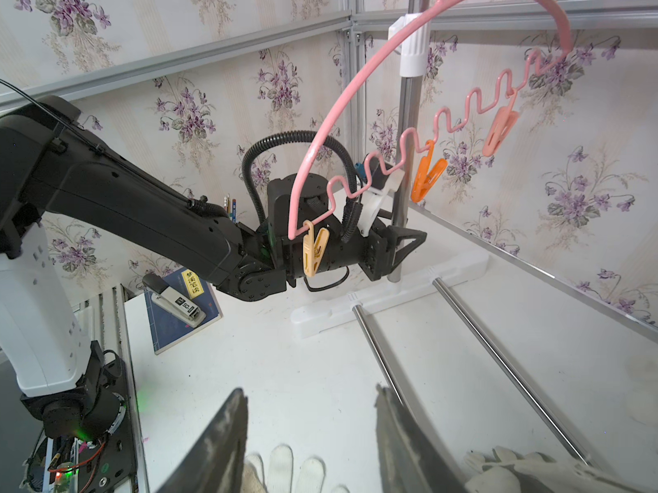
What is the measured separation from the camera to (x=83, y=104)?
463 mm

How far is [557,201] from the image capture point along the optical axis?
55.7cm

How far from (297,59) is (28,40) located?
49.1 cm

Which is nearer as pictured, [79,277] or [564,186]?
[564,186]

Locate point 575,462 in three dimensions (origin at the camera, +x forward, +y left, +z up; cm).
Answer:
(36.2, -29.5, -24.4)

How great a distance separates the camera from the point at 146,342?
0.513 meters

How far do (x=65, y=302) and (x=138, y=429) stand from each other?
24.1 cm

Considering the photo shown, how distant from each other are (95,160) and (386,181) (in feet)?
1.003

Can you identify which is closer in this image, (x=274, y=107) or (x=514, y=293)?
(x=514, y=293)

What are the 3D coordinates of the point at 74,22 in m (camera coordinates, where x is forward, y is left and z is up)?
(0.411, 0.413, 0.338)

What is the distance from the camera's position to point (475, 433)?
38.7cm

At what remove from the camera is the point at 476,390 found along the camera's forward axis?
42.5 cm

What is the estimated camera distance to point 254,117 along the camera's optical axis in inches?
26.09

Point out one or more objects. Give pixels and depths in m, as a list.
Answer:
- gloves [281, 465]: 0.364 m

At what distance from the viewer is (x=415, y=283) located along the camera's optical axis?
1.786 ft

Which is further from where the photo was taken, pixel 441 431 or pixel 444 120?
pixel 444 120

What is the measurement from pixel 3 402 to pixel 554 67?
1.074m

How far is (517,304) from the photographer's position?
0.525 m
